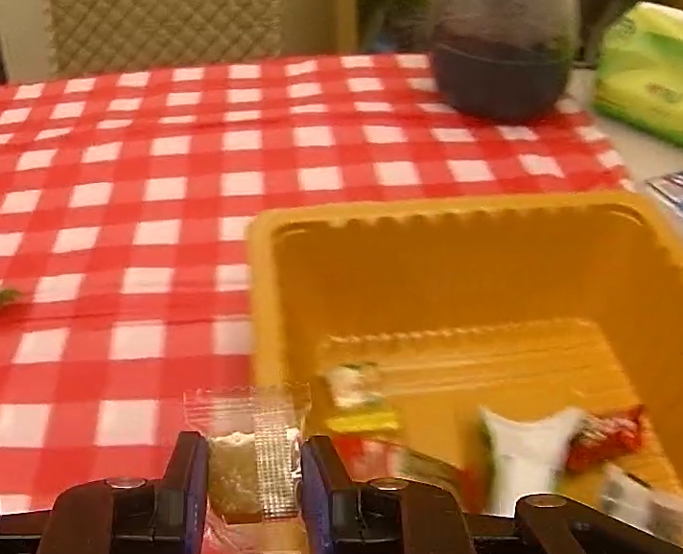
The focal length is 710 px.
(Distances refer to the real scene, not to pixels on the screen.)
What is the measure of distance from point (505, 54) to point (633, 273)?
0.819 ft

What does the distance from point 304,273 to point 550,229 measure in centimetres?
12.9

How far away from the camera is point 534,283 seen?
14.66 inches

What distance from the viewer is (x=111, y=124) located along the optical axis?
0.580m

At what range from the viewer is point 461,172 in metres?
0.511

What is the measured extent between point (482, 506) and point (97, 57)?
1.146 m

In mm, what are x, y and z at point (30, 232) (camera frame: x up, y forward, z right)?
(31, 453, -210)

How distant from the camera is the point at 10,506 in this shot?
0.923ft

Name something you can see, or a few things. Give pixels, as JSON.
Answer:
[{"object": "clear packet", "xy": [256, 462]}]

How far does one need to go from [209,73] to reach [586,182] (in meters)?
0.373

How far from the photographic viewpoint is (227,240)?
0.444 metres

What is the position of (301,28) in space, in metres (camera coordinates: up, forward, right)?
(0.514, 1.422, -0.074)

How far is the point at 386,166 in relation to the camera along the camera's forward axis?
51.5 cm

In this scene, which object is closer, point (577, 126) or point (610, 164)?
point (610, 164)

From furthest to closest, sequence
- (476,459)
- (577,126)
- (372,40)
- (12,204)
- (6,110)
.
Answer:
1. (372,40)
2. (6,110)
3. (577,126)
4. (12,204)
5. (476,459)

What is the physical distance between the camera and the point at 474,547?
0.081m

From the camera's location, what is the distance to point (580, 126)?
57.0 cm

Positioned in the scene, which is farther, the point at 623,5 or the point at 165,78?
the point at 623,5
